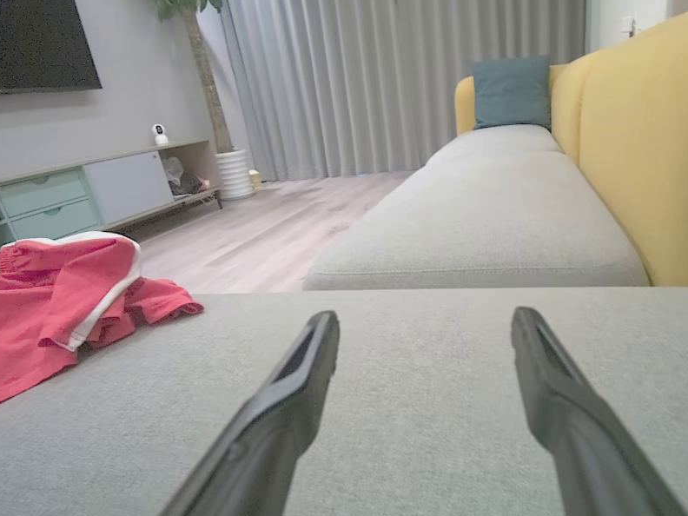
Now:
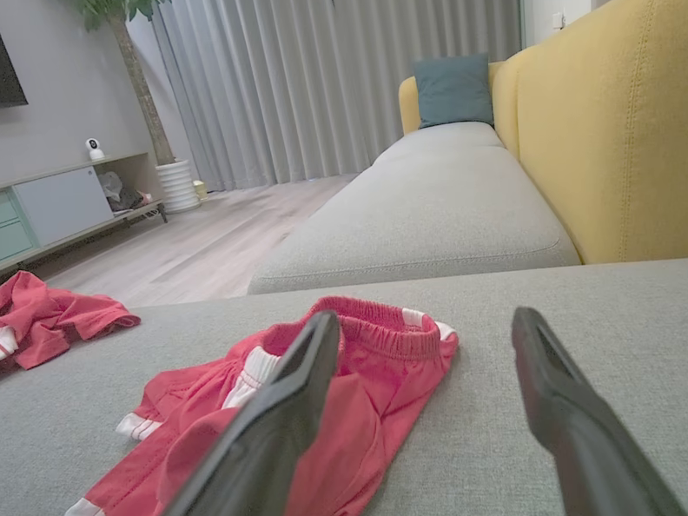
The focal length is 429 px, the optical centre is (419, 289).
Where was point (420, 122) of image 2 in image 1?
[475, 123]
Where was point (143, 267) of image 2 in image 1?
[198, 250]
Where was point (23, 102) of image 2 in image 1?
[97, 86]
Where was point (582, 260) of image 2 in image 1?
[651, 280]
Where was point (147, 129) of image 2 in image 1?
[209, 118]
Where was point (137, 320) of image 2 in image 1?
[200, 308]
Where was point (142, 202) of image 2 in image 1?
[201, 188]
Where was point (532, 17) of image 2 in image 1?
[599, 20]
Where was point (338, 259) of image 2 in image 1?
[394, 259]
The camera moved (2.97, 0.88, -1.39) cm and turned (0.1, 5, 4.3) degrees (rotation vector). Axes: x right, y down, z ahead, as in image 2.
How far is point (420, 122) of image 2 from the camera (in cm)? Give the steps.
Match in image 1: (475, 123)
Lens distortion: small
Without the rotation = (475, 123) rotated by (-0.1, -5, -4.3) degrees = (425, 123)
Disparity in x = 425 - 420 = 5 px, too small to triangulate
Estimated depth: about 276.0 cm
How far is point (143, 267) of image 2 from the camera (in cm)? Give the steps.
Match in image 1: (198, 250)
Lens distortion: small
Without the rotation = (198, 250) rotated by (-0.1, -5, -4.3) degrees = (146, 268)
Disparity in x = 146 - 143 = 3 px, too small to triangulate
Estimated depth: about 211.6 cm
